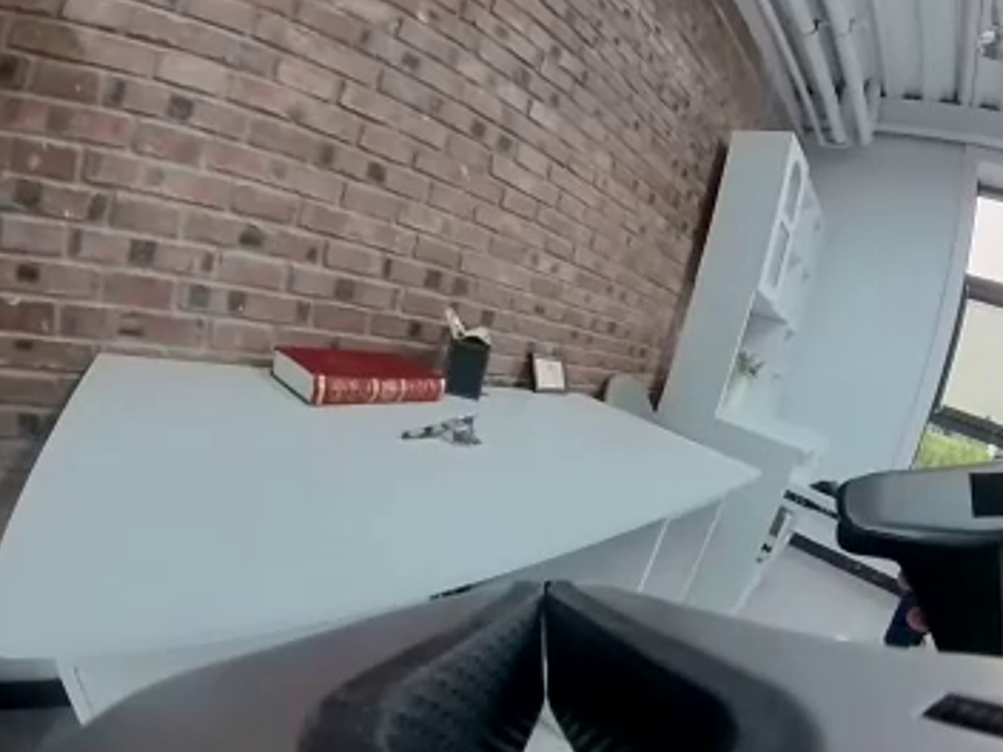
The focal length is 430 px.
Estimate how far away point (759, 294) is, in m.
1.49
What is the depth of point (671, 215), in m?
1.48
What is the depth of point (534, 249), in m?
1.08
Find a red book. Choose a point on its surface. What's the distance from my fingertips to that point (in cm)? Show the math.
Where the fingertips would meet: at (561, 576), depth ≈ 11.0 cm
Red book: at (334, 380), depth ≈ 61.1 cm
Forward = object depth - fingertip depth = 61.1 - 11.0 = 50.1 cm
Right of the fingertips ≈ -30.3 cm
Down from the fingertips ≈ -5.2 cm
Distance = sqrt(forward^2 + right^2 + down^2) = sqrt(50.1^2 + (-30.3)^2 + (-5.2)^2) = 58.8 cm
